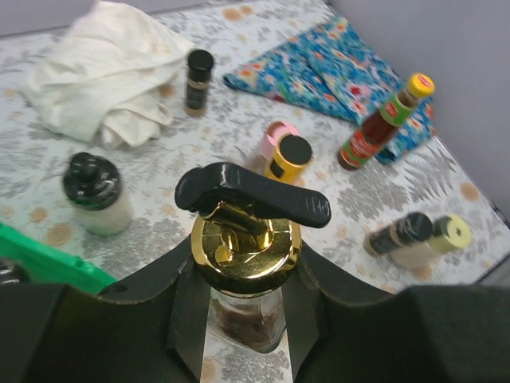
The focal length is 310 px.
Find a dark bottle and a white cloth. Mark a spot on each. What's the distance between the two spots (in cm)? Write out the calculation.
Dark bottle: pixel (201, 61), depth ≈ 43.4 cm
White cloth: pixel (100, 79), depth ≈ 43.4 cm
Difference across the image ≈ 14.4 cm
Depth difference = 43.4 - 43.4 = 0.0 cm
Straight-line distance = √(difference across the image² + depth difference²) = √(14.4² + 0.0²) = 14.4 cm
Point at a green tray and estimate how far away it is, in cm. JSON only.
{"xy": [49, 265], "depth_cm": 32.8}
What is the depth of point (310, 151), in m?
0.33
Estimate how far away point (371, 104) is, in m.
0.59
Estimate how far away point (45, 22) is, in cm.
54.0
